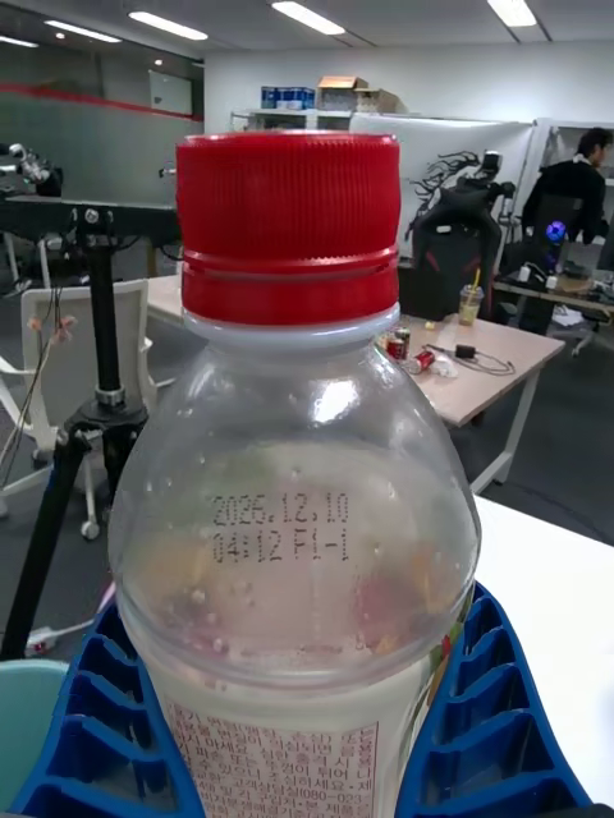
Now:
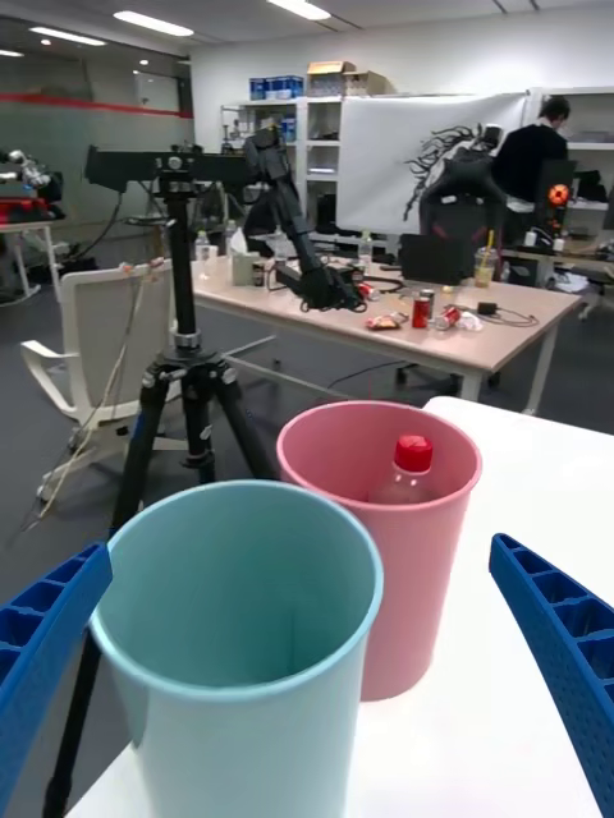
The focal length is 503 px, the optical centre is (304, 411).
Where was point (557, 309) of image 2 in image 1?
[537, 357]
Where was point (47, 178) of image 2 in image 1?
[47, 173]
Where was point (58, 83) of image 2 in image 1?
[68, 78]
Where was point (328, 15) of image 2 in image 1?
[343, 31]
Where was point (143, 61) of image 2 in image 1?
[158, 61]
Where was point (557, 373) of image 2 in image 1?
[542, 412]
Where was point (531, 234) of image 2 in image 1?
[525, 269]
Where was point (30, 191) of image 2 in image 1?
[28, 185]
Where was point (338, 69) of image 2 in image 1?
[350, 85]
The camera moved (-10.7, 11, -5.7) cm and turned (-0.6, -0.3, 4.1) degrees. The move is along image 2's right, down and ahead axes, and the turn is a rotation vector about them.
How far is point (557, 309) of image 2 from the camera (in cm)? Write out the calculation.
Same point in image 1: (537, 357)
Lens distortion: small
With the camera's turn undone = (537, 357) rotated by (0.6, 0.3, -4.1) degrees = (536, 335)
Disparity in y = 335 - 309 = 26 px
Pixels from centre = 335 - 411 = -76 px
Depth = (focal length * move down - pixels from centre * move ahead) / disparity = (503 * 11 - (-76) * (-5.7)) / 26 = (5533 - 433.2) / 26 = 5099.8 / 26 = 196.1 cm
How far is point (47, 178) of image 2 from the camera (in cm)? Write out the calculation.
Same point in image 1: (47, 173)
Lens distortion: small
With the camera's turn undone = (47, 173) rotated by (0.6, 0.3, -4.1) degrees = (33, 186)
Disparity in x = 33 - 47 = -14 px
Pixels from centre = 33 - 304 = -271 px
Depth = (focal length * move right - pixels from centre * move ahead) / disparity = (503 * (-10.7) - (-271) * (-5.7)) / (-14) = (-5382.1 - 1544.7) / (-14) = -6926.8 / (-14) = 494.8 cm
